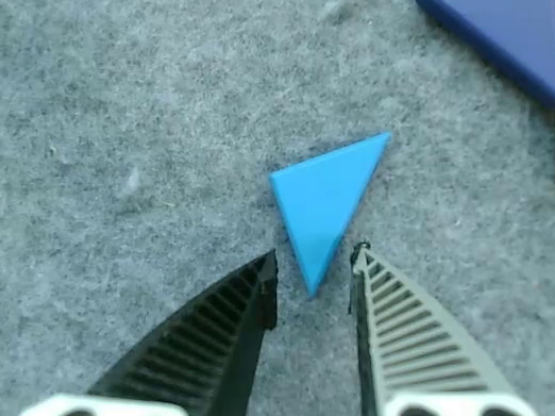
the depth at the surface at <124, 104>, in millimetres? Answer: 147 millimetres
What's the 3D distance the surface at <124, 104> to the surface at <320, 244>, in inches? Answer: 2.9 inches
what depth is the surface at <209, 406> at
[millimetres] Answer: 82 millimetres
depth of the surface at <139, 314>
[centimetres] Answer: 14.2 centimetres
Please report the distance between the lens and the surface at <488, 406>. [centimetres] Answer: 7.3 centimetres
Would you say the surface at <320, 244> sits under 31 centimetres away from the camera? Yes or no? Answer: yes
